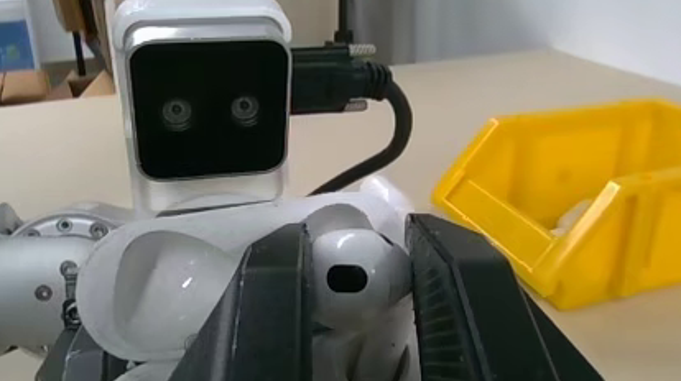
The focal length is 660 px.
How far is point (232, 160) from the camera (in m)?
0.17
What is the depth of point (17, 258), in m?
0.22
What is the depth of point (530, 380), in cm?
6.3
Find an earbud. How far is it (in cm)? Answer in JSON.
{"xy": [352, 273], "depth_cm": 9.4}
